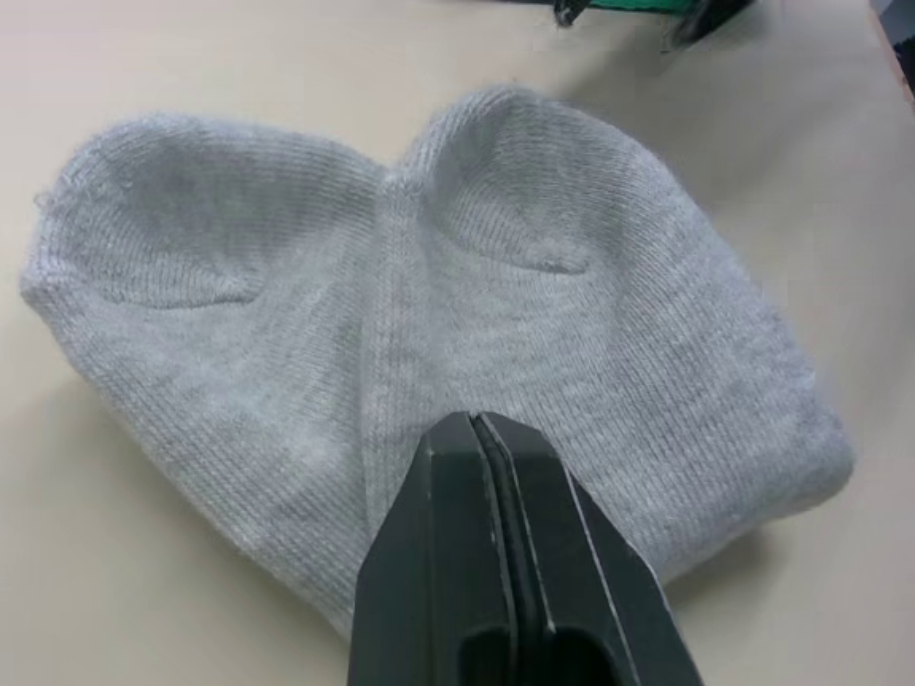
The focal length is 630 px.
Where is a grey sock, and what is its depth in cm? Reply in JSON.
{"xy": [280, 303], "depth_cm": 11.7}
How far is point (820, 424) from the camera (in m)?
0.097
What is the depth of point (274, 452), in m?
0.092
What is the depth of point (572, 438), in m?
0.101
